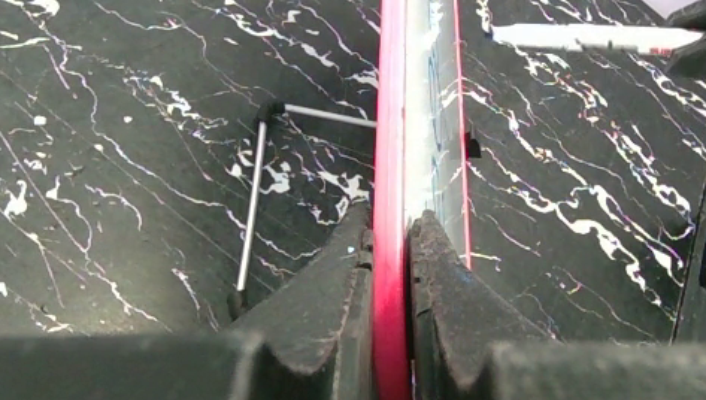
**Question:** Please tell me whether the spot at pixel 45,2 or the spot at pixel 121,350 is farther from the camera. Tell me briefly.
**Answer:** Farther: the spot at pixel 45,2

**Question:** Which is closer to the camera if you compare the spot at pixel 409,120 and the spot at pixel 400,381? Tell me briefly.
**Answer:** Should be the spot at pixel 400,381.

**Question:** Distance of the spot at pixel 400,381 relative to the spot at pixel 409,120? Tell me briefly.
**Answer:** The distance is about 55 millimetres.

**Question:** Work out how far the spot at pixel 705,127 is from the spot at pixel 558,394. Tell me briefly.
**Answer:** The distance is about 744 millimetres.

